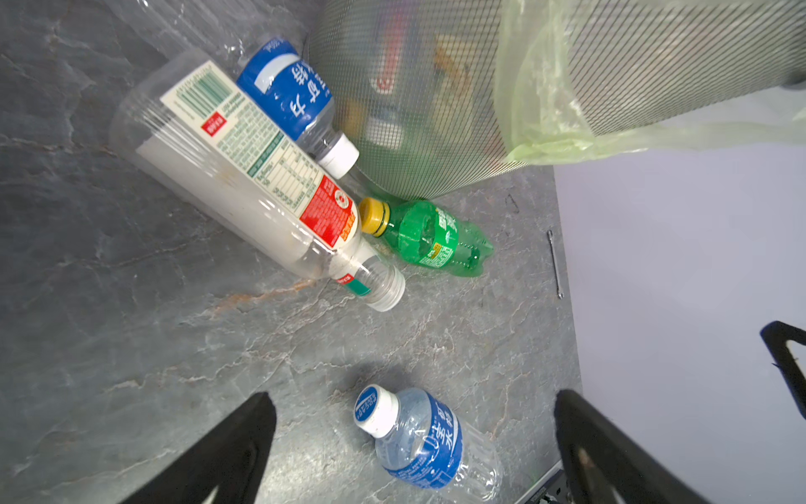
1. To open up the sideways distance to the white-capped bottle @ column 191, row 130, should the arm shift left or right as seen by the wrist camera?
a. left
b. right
b. right
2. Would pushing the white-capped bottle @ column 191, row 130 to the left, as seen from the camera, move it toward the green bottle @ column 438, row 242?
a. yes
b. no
b. no
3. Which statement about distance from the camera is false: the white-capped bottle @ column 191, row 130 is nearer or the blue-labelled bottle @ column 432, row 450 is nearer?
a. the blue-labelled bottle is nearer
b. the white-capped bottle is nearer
a. the blue-labelled bottle is nearer
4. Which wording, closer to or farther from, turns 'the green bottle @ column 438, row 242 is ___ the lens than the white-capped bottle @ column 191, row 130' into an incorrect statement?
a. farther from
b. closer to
b. closer to
